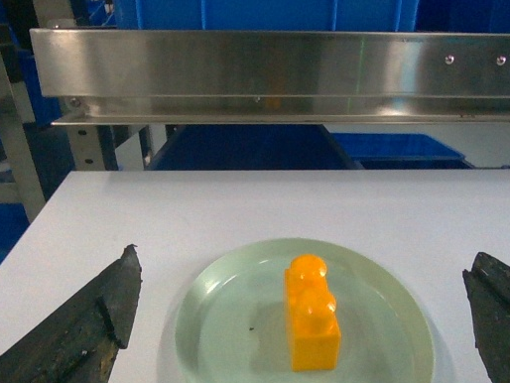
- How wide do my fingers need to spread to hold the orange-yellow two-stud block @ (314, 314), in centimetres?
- about 3.5 centimetres
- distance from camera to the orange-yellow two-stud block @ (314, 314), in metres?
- about 0.257 metres
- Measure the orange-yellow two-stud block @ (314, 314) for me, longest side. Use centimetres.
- about 7.9 centimetres
